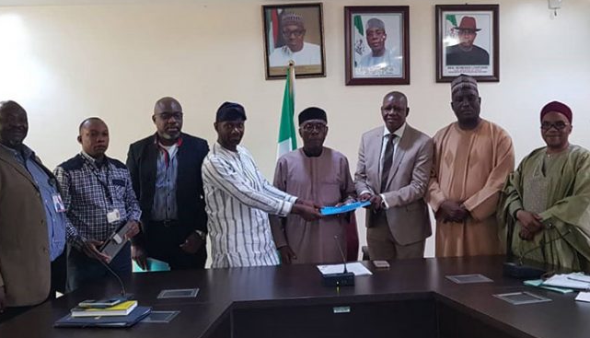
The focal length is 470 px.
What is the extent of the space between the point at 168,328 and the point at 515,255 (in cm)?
190

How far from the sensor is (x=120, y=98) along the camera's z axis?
13.5 feet

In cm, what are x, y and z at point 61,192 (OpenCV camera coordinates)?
(-127, 13, 251)

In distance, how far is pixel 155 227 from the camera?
9.53ft

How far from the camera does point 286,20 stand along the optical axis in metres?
4.12

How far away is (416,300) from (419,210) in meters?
1.03

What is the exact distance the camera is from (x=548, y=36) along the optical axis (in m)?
4.31

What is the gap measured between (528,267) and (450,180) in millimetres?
852

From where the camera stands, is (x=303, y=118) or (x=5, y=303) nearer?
(x=5, y=303)

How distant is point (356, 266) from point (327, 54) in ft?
7.69

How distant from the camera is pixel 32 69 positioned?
4076 mm

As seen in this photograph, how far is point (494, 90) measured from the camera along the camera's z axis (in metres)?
4.30

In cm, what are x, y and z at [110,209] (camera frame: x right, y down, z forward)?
(-103, 23, 259)

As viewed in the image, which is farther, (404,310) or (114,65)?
(114,65)

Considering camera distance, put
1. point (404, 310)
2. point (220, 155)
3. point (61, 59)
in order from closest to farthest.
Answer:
point (404, 310), point (220, 155), point (61, 59)

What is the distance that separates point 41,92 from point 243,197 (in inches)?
104

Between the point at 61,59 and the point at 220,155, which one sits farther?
the point at 61,59

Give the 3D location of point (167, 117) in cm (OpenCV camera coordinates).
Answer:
(-81, -32, 292)

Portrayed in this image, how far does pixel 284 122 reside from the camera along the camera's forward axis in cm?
397

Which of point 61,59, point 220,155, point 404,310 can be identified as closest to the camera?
point 404,310

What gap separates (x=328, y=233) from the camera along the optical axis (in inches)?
111

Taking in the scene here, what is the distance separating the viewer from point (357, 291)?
1988mm

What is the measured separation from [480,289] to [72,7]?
395 centimetres
